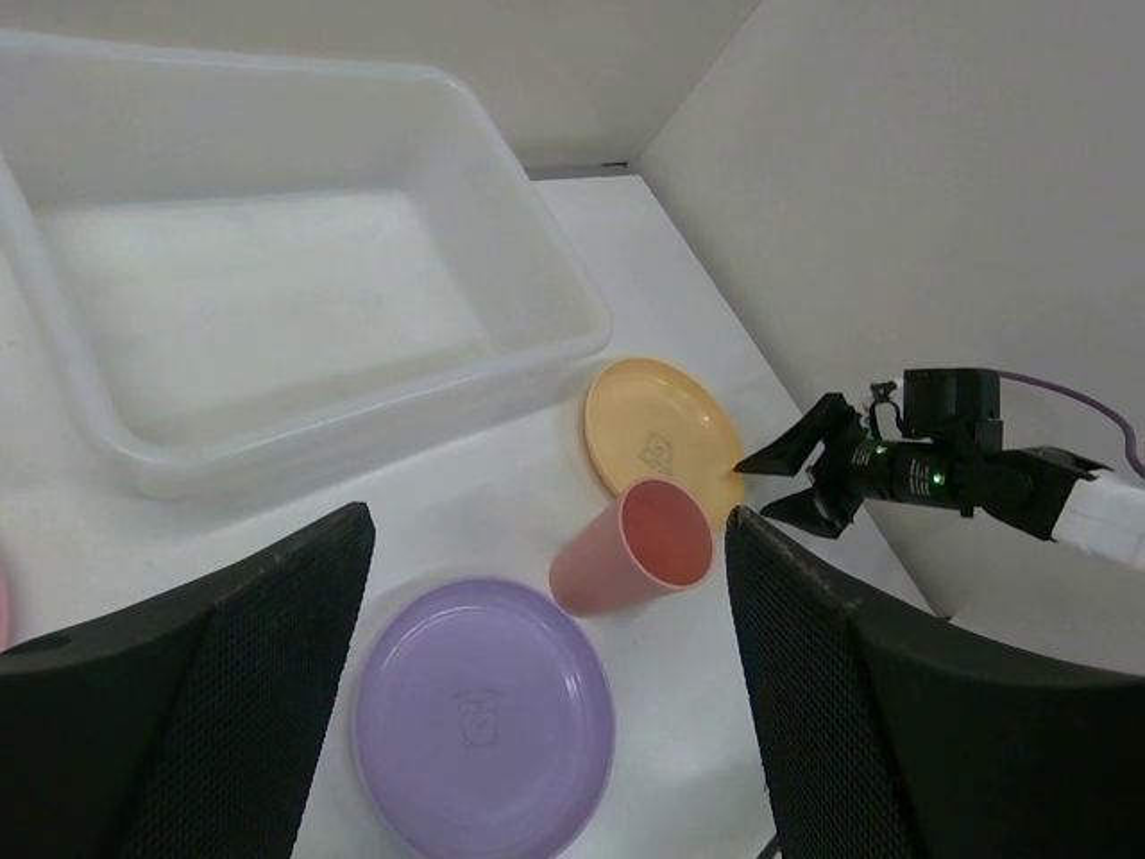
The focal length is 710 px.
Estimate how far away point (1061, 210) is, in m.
0.675
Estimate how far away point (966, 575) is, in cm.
83.9
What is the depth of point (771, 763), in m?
0.112
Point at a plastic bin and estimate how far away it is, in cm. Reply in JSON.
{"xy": [288, 263], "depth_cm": 59.8}
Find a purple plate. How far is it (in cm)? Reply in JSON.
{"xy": [483, 711], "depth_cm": 50.7}
